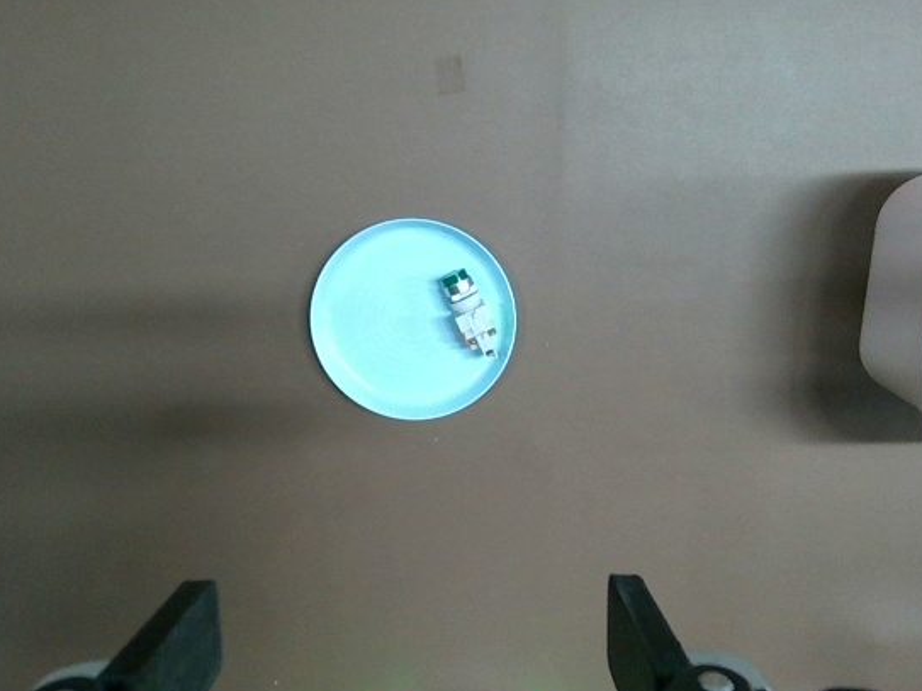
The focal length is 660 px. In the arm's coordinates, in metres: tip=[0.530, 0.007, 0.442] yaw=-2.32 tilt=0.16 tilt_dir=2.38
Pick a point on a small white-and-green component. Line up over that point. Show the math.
Small white-and-green component: at (472, 316)
Going straight down, the gripper lands at: (447, 293)
Gap right in the picture ≈ 0.022 m
Gap up in the picture ≈ -0.019 m
Picture right, in the arm's axes = (cos(yaw), sin(yaw)) = (cos(-2.32), sin(-2.32)) = (-0.681, -0.732)
Picture up, in the arm's axes = (-sin(yaw), cos(yaw)) = (0.732, -0.681)
Move = gap right × picture right + gap up × picture up = 0.022 × (-0.681, -0.732) + (-0.019) × (0.732, -0.681) = (-0.029, -0.003) m
New position = tip + move = (0.530, 0.007) + (-0.029, -0.003) = (0.501, 0.004) m
Distance to move = √((-0.029)² + (-0.003)²) = 0.029 m
Lined up before the move (within 0.02 m)? 0.029 ≥ 0.02, so no
